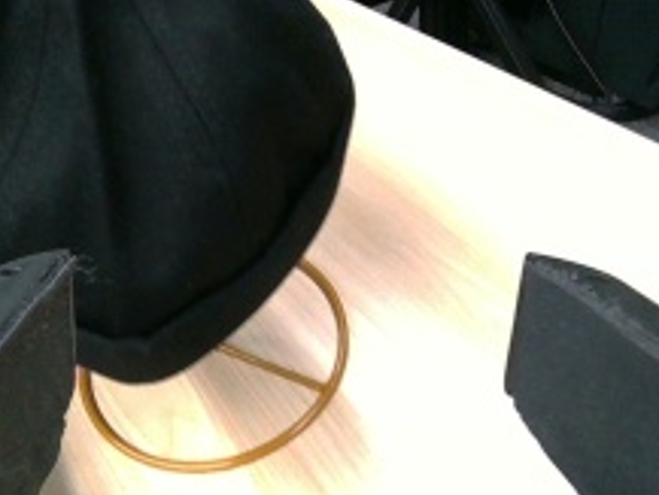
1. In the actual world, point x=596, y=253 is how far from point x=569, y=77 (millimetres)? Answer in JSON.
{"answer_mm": 1195}
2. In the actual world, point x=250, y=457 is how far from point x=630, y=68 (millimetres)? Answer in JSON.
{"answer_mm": 1301}
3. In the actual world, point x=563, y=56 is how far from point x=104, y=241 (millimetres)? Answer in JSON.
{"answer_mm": 1444}
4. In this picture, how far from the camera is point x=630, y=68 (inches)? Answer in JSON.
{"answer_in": 54.5}
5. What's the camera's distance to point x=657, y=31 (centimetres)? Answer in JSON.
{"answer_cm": 130.2}
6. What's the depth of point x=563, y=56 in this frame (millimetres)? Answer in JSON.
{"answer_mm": 1467}
